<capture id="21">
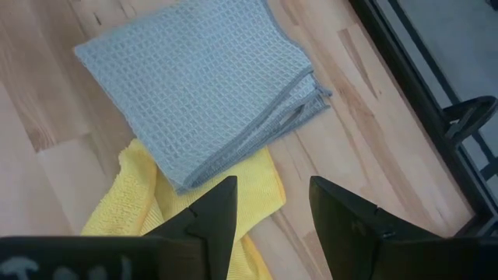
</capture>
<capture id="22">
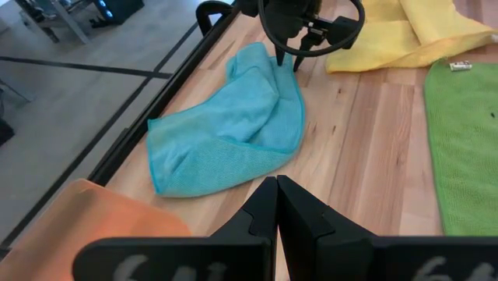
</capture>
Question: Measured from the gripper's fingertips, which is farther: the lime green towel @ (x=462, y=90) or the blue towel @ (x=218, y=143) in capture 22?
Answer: the lime green towel

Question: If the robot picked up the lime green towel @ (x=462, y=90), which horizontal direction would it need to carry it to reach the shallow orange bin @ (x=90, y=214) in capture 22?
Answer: left

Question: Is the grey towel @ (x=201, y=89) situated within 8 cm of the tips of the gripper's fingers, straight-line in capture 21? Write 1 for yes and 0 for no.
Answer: 0

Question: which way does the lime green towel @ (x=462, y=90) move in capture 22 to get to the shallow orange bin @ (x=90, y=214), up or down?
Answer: down

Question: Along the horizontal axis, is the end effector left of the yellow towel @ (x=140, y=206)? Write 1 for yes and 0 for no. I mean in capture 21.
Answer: 0

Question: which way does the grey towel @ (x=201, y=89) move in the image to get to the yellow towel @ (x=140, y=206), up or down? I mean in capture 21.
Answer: down

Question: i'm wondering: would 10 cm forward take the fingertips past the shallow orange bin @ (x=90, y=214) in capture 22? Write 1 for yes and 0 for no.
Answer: 0

